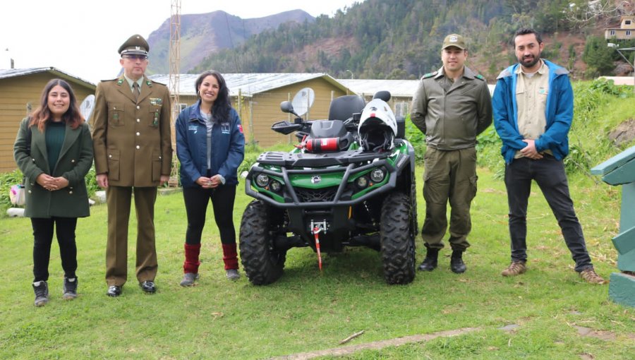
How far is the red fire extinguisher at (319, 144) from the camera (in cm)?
491.0
